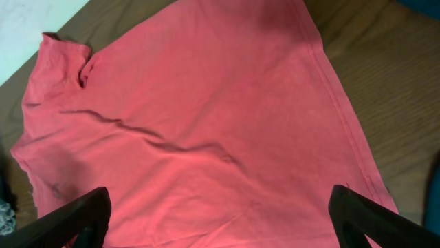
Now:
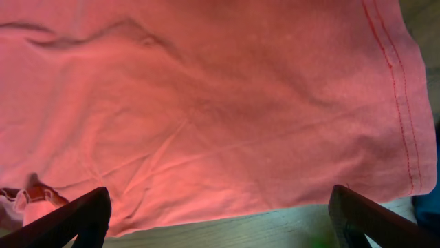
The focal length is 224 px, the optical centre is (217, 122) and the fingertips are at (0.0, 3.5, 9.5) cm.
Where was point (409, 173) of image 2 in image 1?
out of view
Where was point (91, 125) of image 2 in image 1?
[166, 202]
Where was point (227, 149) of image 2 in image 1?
[267, 240]
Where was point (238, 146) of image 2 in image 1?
[276, 239]
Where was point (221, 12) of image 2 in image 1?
[277, 153]
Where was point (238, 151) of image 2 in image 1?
[275, 243]
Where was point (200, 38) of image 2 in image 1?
[261, 164]
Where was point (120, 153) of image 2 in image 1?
[182, 228]
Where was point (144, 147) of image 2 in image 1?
[203, 226]
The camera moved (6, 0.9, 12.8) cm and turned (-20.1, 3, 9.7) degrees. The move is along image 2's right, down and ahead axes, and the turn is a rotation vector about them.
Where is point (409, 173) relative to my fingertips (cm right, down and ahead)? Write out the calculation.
In image 1: out of view, so can't triangulate
Depth ~ 17.9 cm
Right of the camera ~ 15.5 cm
Down from the camera ~ 4.1 cm
Offset = (right, down, depth) - fingertips = (15.5, 4.1, 17.9) - (0.0, 3.5, 9.5) = (15.5, 0.6, 8.4) cm
Is that point where the fingertips would close? no
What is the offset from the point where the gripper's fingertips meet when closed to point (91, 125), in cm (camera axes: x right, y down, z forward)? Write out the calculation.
In image 1: (166, 202)
Lens distortion: small
With the camera's turn undone = (166, 202) rotated by (20.1, -3, -9.7) degrees = (164, 129)
Disparity in x = 164 - 91 = 73 px
Pixels from centre = 164 - 217 = -53 px
Depth = (focal length * move right - pixels from centre * move ahead) / disparity = (224 * 6 - (-53) * 12.8) / 73 = (1344 - (-678.4)) / 73 = 2022.4 / 73 = 27.7 cm
Right of the camera ~ -15.8 cm
Down from the camera ~ 0.3 cm
Offset = (right, down, depth) - fingertips = (-15.8, 0.3, 27.7) - (0.0, 3.5, 9.5) = (-15.8, -3.2, 18.2) cm
Is that point where the fingertips would close? no
